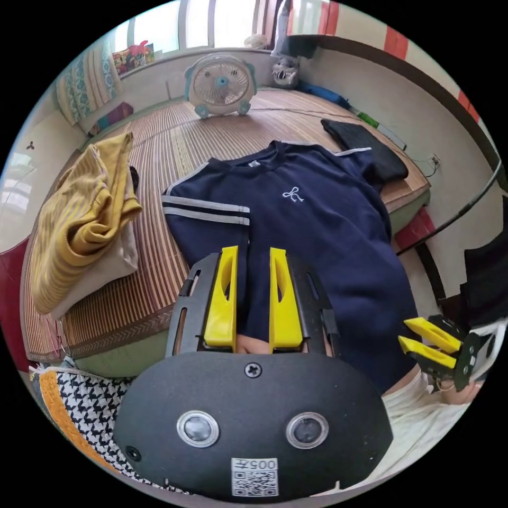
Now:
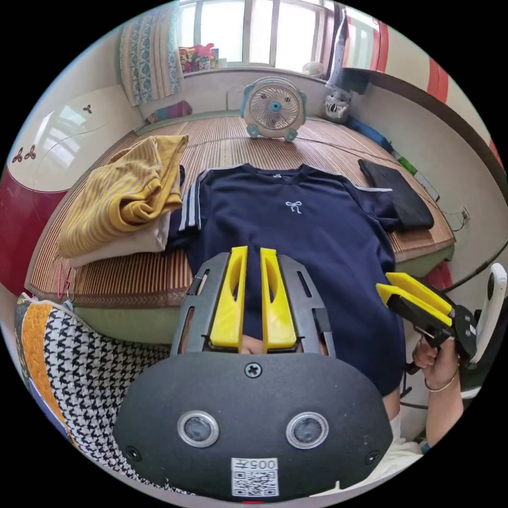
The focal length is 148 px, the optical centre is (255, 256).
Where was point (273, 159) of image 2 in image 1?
[231, 134]
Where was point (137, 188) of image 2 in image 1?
[86, 208]
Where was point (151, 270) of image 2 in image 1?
[131, 294]
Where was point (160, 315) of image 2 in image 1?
[159, 341]
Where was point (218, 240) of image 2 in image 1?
[194, 238]
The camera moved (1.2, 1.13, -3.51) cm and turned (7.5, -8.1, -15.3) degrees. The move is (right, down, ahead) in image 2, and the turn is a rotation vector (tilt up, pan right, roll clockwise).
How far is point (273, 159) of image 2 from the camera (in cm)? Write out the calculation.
Match in image 1: (231, 134)
Lens distortion: too large to triangulate
Depth by eye ≈ 43.9 cm
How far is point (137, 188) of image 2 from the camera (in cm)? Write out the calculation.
Match in image 1: (86, 208)
Lens distortion: too large to triangulate
Depth by eye ≈ 17.9 cm
